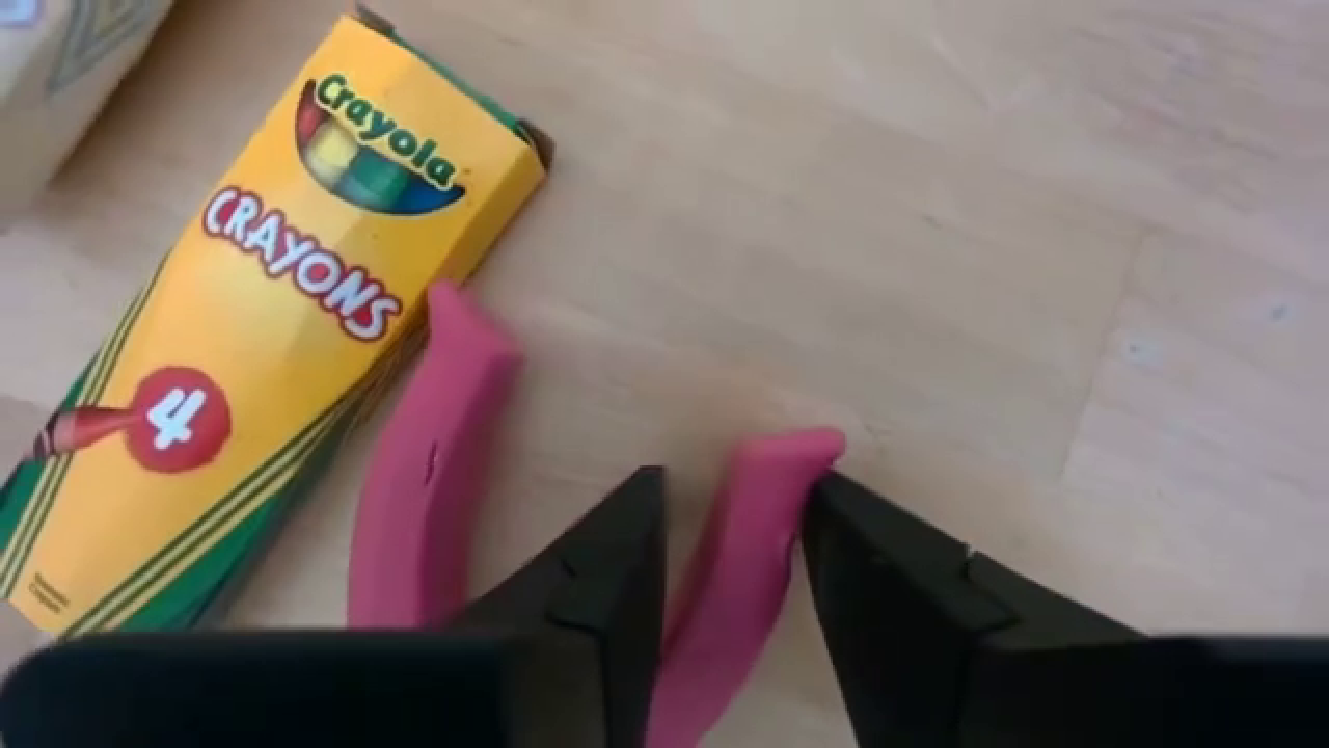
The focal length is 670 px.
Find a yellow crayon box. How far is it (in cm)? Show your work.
Location: (248, 312)
Endpoints: (48, 630), (455, 81)
Apparent span = sqrt((455 - 48)^2 + (630 - 81)^2) = 683 px
Real span: about 10.0 cm
Depth = focal length * real span / apparent span = 670 * 10.0 / 683 = 9.8 cm
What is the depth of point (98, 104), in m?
0.105
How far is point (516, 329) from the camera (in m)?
0.110
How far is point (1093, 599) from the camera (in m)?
0.109
